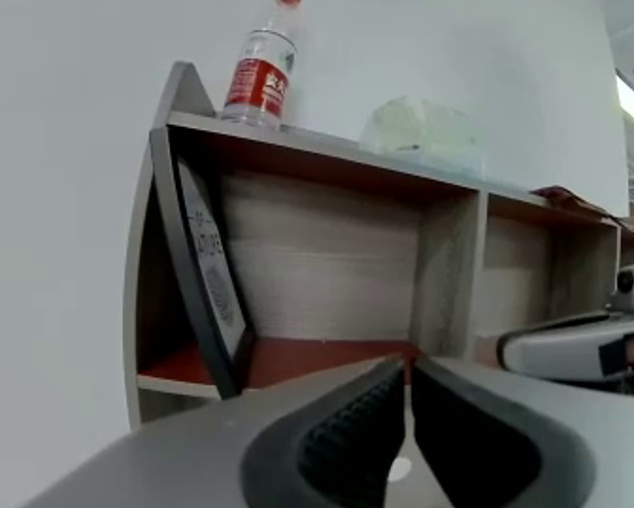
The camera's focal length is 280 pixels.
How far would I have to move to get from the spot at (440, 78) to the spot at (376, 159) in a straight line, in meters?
My estimate is 0.281 meters.
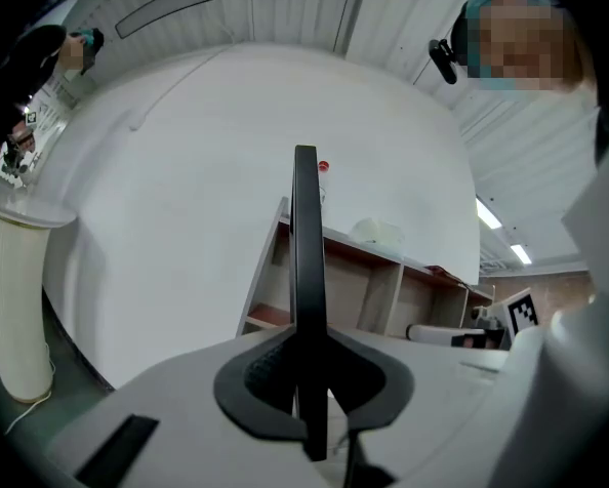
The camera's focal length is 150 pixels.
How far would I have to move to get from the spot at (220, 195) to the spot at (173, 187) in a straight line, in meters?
My estimate is 0.204 meters.
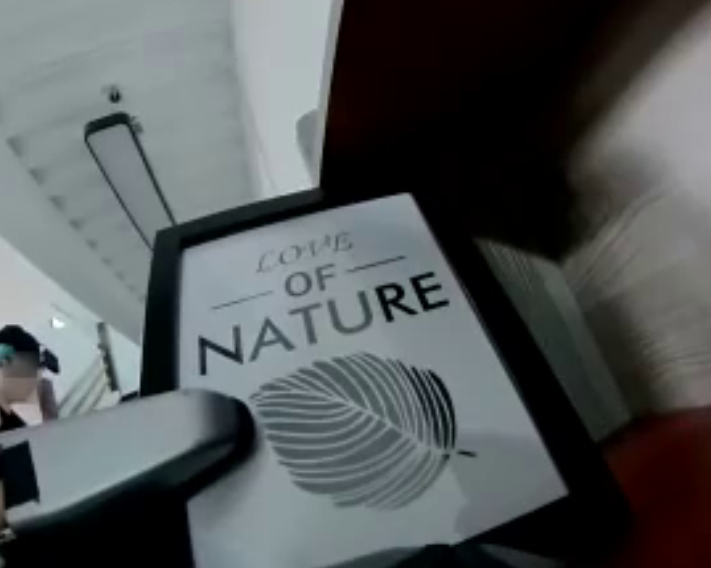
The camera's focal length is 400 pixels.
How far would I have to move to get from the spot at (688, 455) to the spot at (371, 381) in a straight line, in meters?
My estimate is 0.134 meters.
